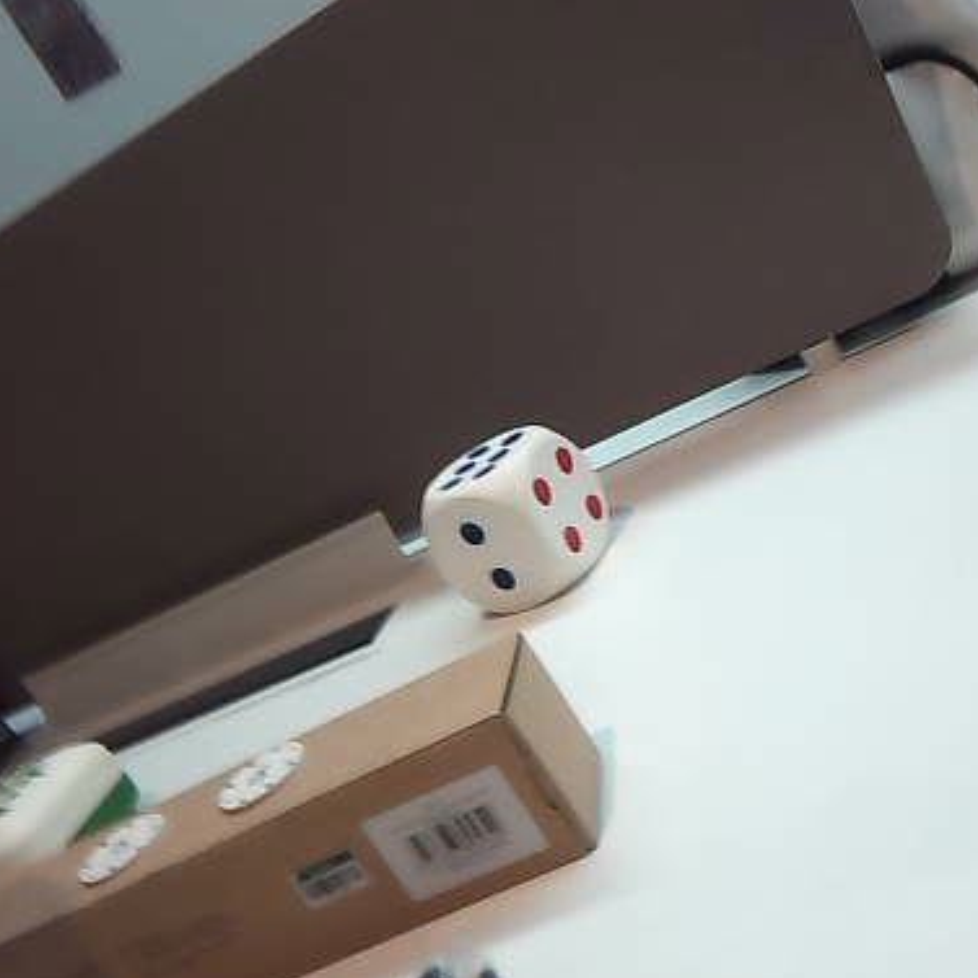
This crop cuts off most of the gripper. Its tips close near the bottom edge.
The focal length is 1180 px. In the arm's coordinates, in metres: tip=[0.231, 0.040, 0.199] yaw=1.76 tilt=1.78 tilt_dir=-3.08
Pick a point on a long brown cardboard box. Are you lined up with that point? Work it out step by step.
Long brown cardboard box: pixel (447, 789)
Spot straight below the gripper: below the picture
Error right in the picture ≈ -0.113 m
Error up in the picture ≈ 0.302 m
Picture right, in the arm's axes = (cos(yaw), sin(yaw)) = (cos(1.76), sin(1.76)) = (-0.188, 0.982)
Picture up, in the arm's axes = (-sin(yaw), cos(yaw)) = (-0.982, -0.188)
Move = error right × picture right + error up × picture up = -0.113 × (-0.188, 0.982) + 0.302 × (-0.982, -0.188) = (-0.275, -0.168) m
New position = tip + move = (0.231, 0.040) + (-0.275, -0.168) = (-0.044, -0.128) m
Length of the move = √((-0.275)² + (-0.168)²) = 0.322 m
Lined up (within 0.02 m)? 0.322 ≥ 0.02, so no
